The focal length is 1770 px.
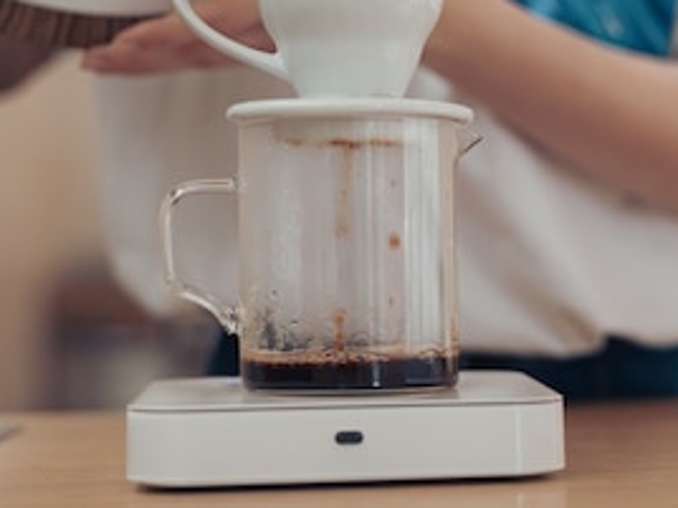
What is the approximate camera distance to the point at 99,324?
3417 millimetres

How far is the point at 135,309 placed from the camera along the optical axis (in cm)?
341

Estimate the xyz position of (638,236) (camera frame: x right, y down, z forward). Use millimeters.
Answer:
(186, -11, 1092)

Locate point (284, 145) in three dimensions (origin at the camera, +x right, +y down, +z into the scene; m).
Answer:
(-0.02, -0.04, 0.67)

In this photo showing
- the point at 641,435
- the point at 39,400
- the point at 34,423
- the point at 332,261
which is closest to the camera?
the point at 332,261

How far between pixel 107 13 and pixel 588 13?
1.11ft

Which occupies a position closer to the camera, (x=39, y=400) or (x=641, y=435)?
(x=641, y=435)

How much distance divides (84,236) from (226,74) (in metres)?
2.94

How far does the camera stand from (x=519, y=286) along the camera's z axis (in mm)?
1058

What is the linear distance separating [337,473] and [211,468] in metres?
0.04

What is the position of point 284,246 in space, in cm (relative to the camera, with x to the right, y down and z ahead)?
(-2, 0, 67)

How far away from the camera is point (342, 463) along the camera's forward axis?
2.10ft

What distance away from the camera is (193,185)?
2.35 ft

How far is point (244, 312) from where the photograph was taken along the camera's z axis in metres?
0.70

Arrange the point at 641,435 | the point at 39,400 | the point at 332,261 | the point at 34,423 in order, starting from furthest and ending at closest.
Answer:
the point at 39,400 → the point at 34,423 → the point at 641,435 → the point at 332,261

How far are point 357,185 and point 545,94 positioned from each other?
1.00 ft

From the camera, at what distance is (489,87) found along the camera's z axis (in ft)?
3.08

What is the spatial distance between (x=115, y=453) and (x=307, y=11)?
9.5 inches

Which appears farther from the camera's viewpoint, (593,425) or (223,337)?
(223,337)

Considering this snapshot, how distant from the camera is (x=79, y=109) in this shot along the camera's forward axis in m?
3.98

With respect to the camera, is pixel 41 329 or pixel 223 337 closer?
pixel 223 337

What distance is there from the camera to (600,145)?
99cm

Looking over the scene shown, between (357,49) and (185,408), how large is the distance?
0.15 metres
